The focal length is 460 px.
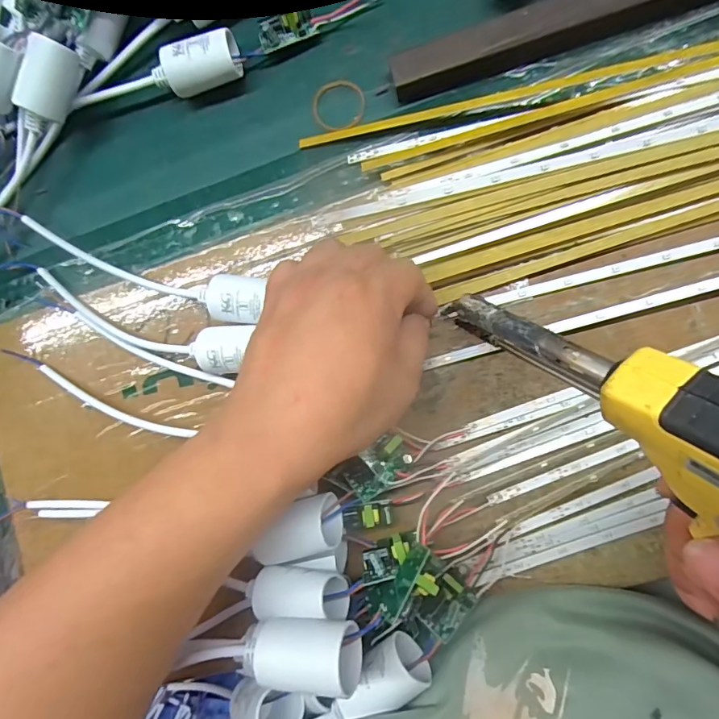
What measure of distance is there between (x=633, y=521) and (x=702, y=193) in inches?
7.00

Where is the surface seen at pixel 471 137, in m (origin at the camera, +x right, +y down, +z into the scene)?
(0.063, -0.125, 0.259)

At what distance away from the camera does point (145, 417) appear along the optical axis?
0.979 feet

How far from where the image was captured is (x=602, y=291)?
0.26 metres

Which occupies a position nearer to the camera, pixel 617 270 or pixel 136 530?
pixel 136 530

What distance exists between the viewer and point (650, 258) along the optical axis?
0.817 feet

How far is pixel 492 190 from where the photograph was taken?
0.24 m

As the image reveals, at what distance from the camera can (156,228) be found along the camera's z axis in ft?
0.99

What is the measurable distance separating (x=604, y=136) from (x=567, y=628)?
9.98 inches

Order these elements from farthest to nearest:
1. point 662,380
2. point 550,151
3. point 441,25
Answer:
point 441,25 → point 550,151 → point 662,380

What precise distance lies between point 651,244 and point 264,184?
228 mm

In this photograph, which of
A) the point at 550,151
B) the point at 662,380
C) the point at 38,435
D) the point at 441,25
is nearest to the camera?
the point at 662,380

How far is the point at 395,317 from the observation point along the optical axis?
0.671ft

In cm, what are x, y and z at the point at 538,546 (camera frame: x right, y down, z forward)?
(10.2, 10.6, 26.0)

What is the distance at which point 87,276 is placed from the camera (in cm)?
31.5

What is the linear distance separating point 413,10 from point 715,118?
173mm

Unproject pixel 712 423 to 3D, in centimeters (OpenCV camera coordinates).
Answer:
(11.3, 2.0, 14.6)

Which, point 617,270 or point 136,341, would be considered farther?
point 136,341

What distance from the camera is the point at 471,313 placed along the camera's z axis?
0.759ft

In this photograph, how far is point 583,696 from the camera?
8.42 inches

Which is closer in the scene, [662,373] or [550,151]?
[662,373]

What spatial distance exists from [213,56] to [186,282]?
0.13m

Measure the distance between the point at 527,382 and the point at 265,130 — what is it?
222mm
